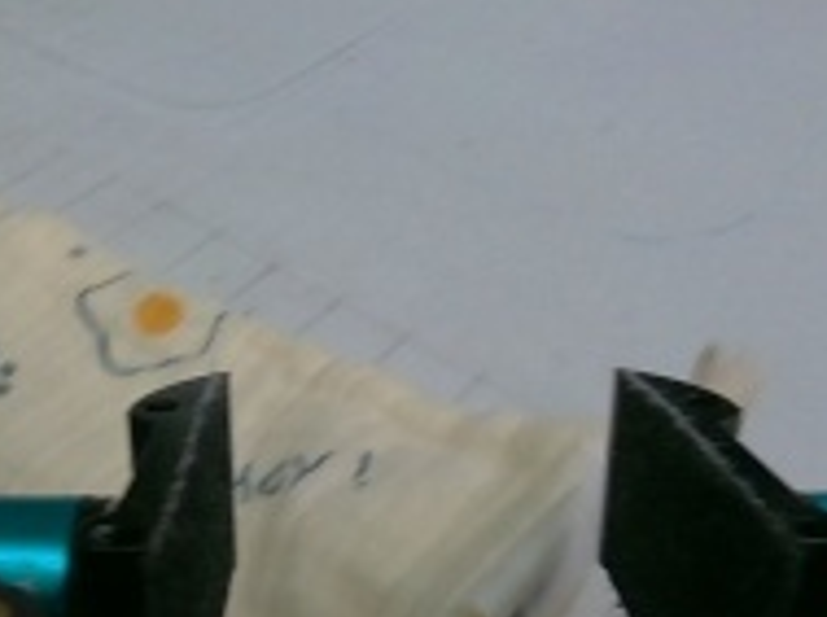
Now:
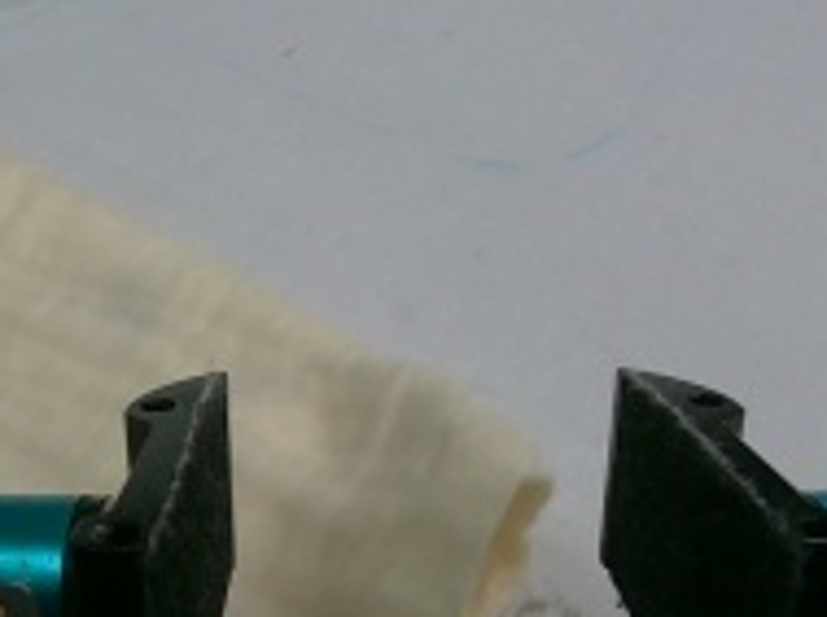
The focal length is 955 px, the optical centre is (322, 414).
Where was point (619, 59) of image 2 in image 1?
[763, 149]
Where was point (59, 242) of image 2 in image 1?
[273, 295]
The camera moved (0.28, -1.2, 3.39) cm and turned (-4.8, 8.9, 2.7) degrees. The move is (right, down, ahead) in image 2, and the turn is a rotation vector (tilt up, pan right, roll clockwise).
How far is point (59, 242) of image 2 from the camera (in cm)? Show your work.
Match in image 1: (273, 295)
Lens distortion: small
Corrected for the turn = (273, 295) rotated by (4.8, -8.9, -2.7) degrees = (112, 215)
Disparity in x = 112 - 59 = 53 px
Pixels from centre = 112 - 322 = -210 px
Depth = (focal length · move right - pixels from centre · move ahead) / disparity = (955 · 0.28 - (-210) · 3.39) / 53 = (267.4 - (-711.9)) / 53 = 979.3 / 53 = 18.5 cm
